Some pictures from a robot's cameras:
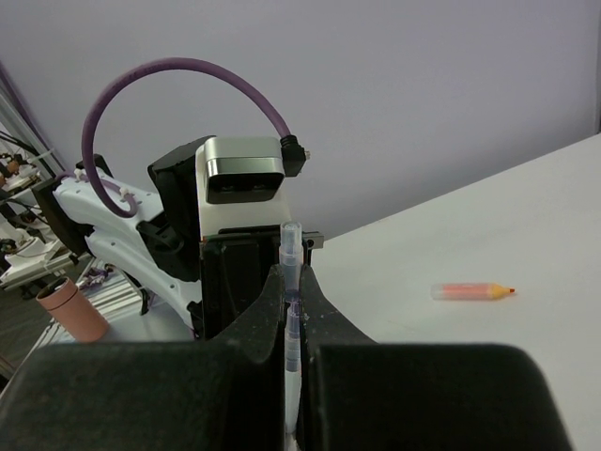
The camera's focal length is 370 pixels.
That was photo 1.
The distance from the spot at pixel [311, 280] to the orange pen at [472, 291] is 42.9 cm.
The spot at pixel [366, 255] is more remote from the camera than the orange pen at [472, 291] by 16.5 cm.
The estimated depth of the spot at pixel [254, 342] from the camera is 7.8 cm.
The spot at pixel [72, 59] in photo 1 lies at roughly 59.4 cm from the camera.
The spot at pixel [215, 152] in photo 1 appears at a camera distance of 18.9 cm.
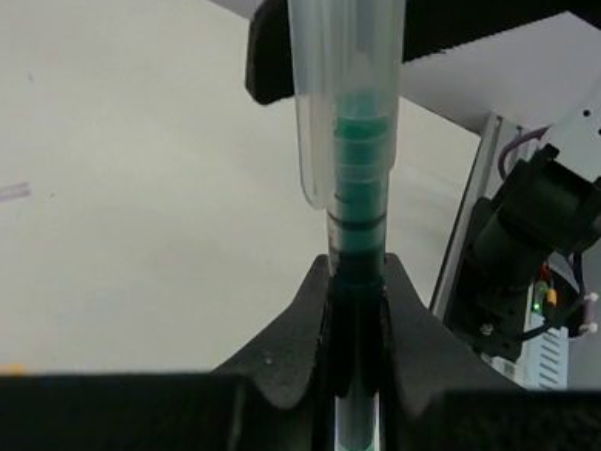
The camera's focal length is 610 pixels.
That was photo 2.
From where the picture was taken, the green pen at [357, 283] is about 10.6 cm away.
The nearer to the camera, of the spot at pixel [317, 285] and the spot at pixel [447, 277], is the spot at pixel [317, 285].
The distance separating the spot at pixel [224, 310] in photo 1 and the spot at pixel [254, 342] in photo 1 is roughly 15.4 cm.
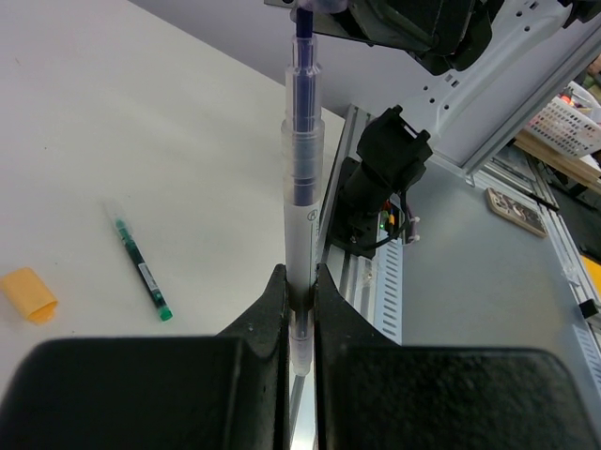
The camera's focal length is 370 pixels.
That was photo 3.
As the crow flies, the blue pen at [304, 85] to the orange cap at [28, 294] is 30.1 cm.
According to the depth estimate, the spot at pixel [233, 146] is 52.1 cm from the camera.
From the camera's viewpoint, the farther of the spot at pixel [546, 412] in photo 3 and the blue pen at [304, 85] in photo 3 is the blue pen at [304, 85] in photo 3.
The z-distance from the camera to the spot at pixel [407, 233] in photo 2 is 57.8 cm.
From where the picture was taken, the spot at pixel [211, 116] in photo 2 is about 61.5 cm away.
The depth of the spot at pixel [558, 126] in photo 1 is 73.4 cm.
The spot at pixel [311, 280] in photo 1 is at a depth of 12.9 cm.
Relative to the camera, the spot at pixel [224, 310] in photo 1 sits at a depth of 22.6 cm.
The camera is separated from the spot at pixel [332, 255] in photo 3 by 46.8 cm.
